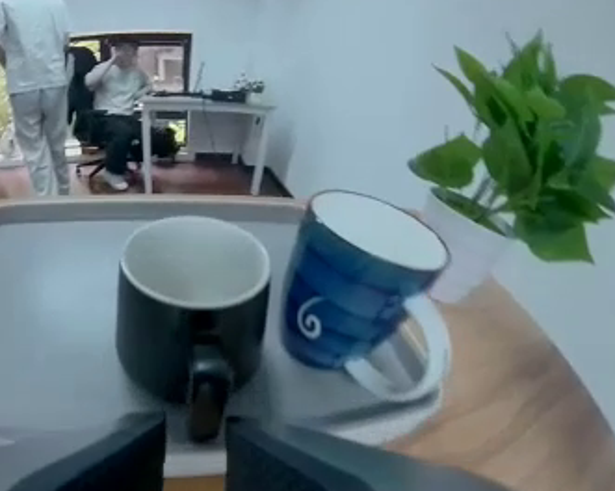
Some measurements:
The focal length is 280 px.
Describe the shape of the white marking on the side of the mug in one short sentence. It is a curled spiral.
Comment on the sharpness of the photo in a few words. Soft and slightly blurry
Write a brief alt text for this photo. Two mugs on a tray near a potted plant
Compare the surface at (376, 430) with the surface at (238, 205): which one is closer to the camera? The surface at (376, 430).
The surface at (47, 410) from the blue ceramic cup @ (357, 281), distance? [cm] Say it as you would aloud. Seventeen centimetres.
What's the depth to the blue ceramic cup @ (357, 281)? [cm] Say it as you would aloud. Thirteen centimetres.
